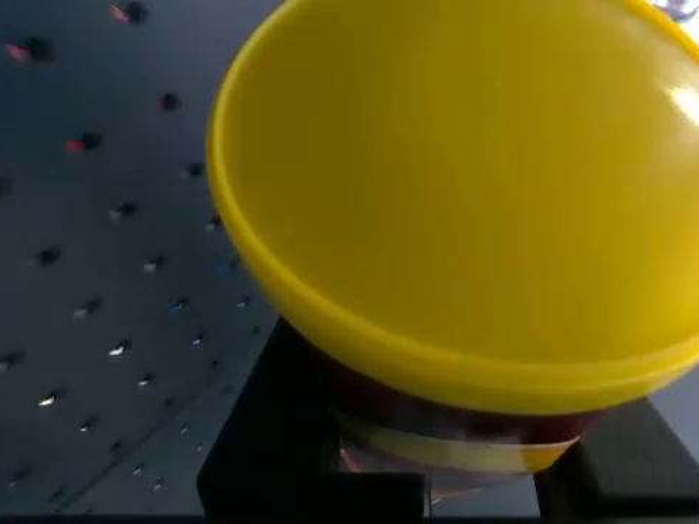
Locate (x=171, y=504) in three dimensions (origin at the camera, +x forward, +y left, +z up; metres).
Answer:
(0.231, 0.084, -0.116)

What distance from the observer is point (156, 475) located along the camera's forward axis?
9.09 inches

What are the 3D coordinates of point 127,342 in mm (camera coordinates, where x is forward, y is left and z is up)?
(184, 82, -31)

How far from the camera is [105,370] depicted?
0.598 feet

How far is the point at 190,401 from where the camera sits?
224 millimetres

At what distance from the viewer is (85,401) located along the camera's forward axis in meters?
0.182

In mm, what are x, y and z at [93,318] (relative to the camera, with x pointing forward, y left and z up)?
(168, 86, -19)

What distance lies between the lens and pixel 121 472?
0.213 meters

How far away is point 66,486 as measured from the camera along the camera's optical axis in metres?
0.192

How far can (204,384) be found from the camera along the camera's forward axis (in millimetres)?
226

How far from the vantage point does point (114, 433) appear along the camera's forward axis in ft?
0.654

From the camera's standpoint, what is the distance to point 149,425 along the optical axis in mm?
213
